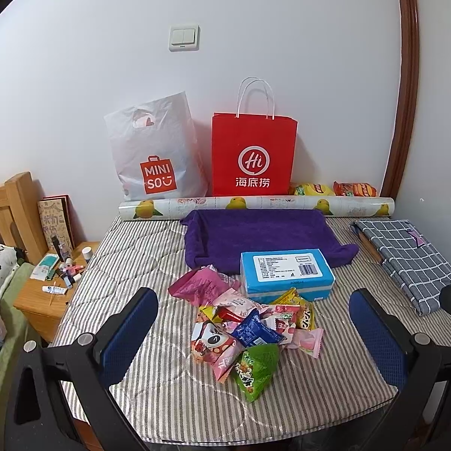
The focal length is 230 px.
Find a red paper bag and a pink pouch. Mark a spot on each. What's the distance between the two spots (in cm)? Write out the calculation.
Red paper bag: at (254, 155), depth ≈ 59.7 cm
Pink pouch: at (202, 284), depth ≈ 34.8 cm
Offset across the image ≈ 29.1 cm
Depth offset = 59.7 - 34.8 = 24.9 cm
Distance = √(offset across the image² + depth offset²) = √(29.1² + 24.9²) = 38.3 cm
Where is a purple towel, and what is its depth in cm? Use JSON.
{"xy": [258, 232], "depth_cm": 58.3}
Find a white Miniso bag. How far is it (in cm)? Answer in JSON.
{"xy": [157, 155], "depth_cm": 52.5}
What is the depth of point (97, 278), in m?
0.388
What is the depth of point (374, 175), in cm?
82.9
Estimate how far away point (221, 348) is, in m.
0.258
